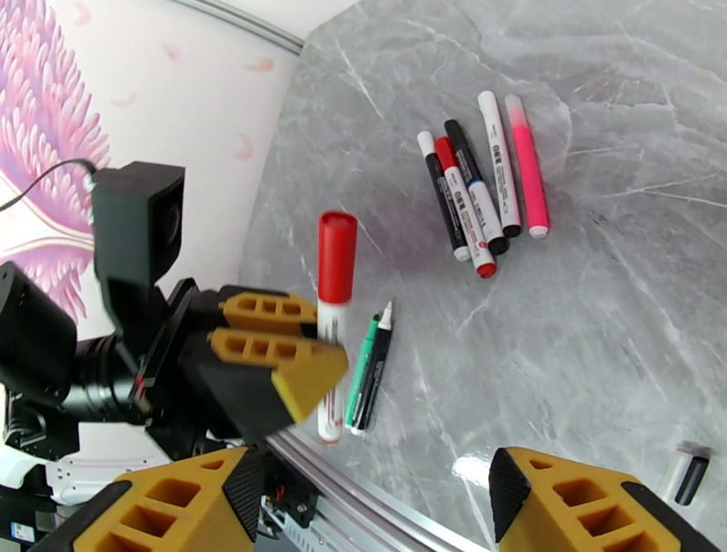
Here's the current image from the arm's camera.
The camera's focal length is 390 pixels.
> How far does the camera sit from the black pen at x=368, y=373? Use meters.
0.368 m
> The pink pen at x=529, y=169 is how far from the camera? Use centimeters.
27.7 cm
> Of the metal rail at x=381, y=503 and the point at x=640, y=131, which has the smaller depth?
The point at x=640, y=131
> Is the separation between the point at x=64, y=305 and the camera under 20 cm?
No
